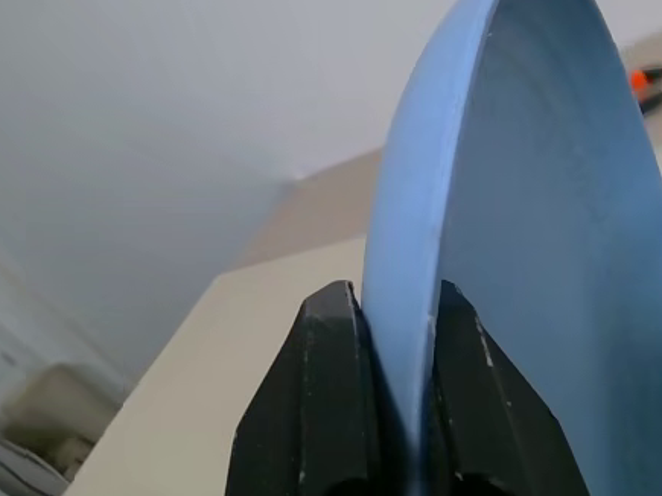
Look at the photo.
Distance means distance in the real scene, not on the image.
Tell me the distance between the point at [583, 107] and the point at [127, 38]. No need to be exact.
0.76 m
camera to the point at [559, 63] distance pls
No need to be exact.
0.17 m
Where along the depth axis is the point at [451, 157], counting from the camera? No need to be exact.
0.07 m
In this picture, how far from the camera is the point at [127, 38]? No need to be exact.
0.82 m
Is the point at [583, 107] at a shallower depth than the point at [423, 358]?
no
